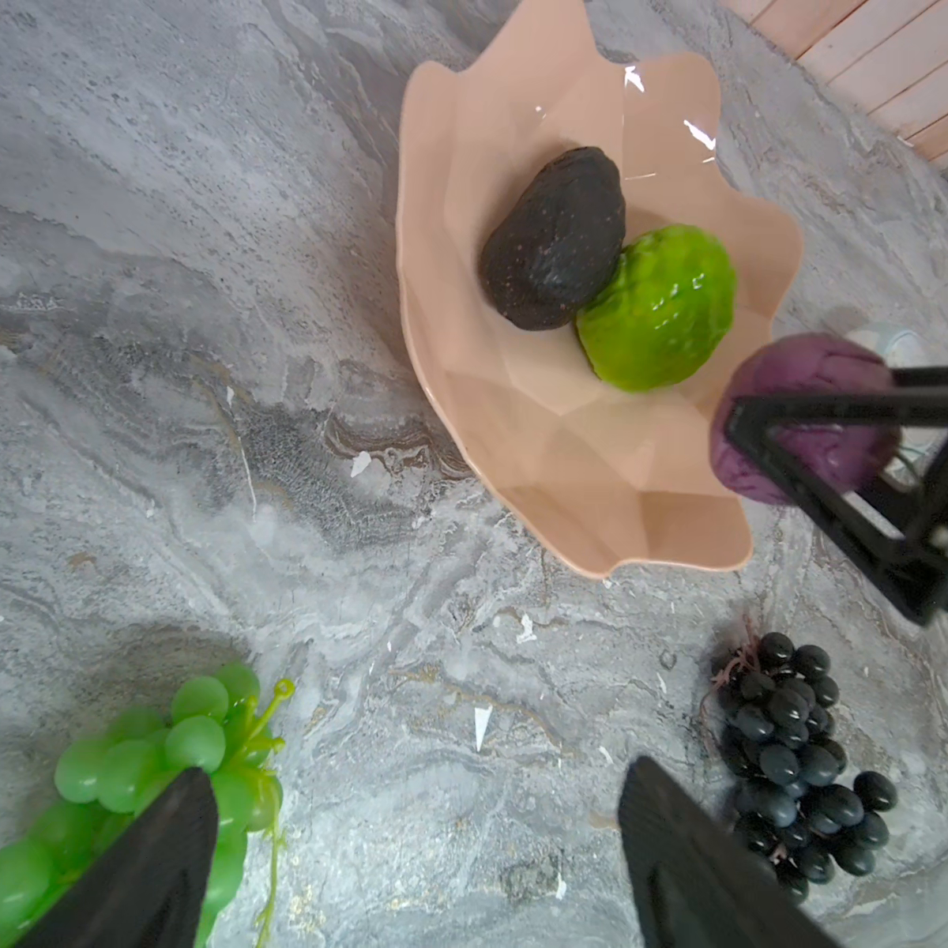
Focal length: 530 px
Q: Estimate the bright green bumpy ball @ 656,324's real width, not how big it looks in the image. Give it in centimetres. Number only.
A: 5.9
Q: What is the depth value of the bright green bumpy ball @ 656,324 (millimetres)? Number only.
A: 252
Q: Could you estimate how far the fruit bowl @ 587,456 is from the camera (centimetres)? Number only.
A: 28.4
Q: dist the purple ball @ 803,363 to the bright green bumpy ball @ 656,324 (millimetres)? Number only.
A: 77
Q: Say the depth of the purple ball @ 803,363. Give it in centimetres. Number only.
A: 18.7
